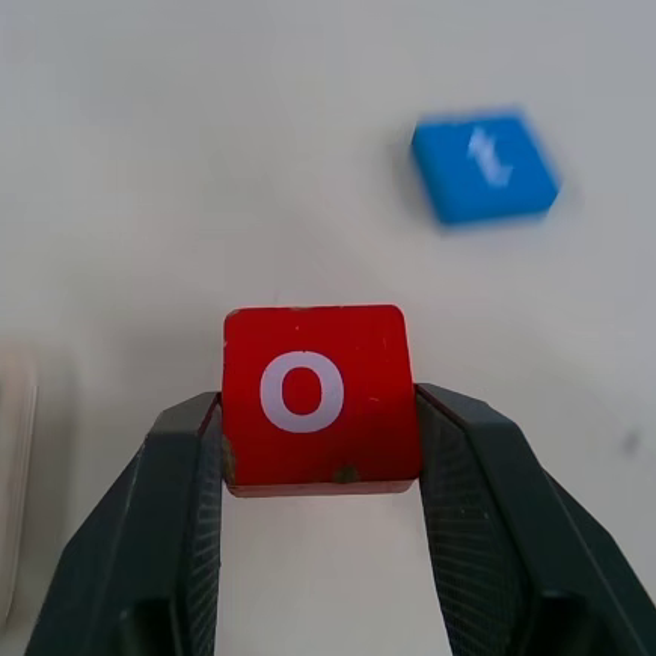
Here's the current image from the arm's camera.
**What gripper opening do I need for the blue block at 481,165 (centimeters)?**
3.2 cm

